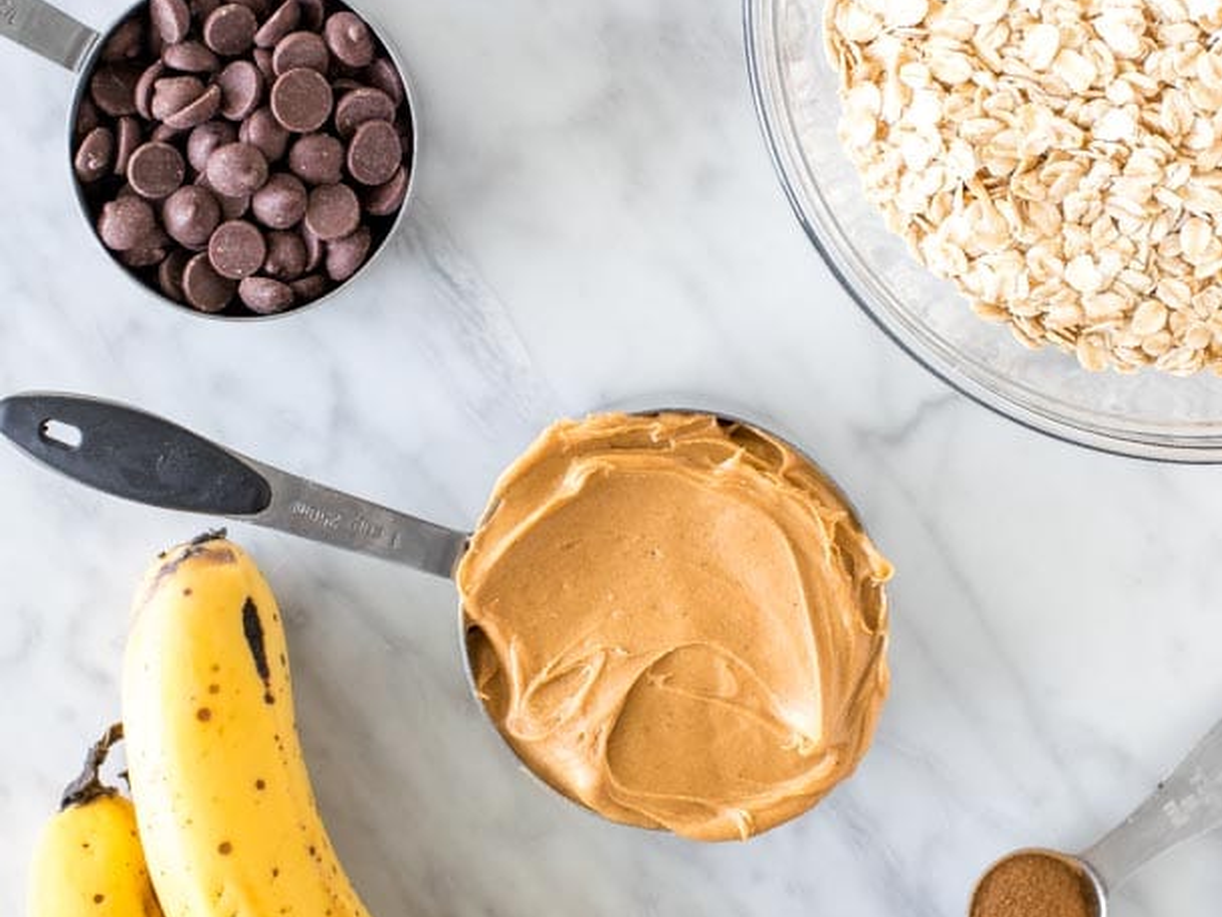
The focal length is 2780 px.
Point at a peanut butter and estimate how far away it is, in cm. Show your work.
Pixel: (676, 622)
Endpoints: (517, 463), (841, 779)
Span in the image = √((841 - 517)² + (779 - 463)²) = 453 px
Actual span ≈ 8.5 cm
Distance from the camera = focal length · actual span / span in the image = 2780 · 8.5 / 453 = 52.2 cm
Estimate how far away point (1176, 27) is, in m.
0.441
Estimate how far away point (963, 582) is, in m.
0.549
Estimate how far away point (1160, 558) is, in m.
0.547
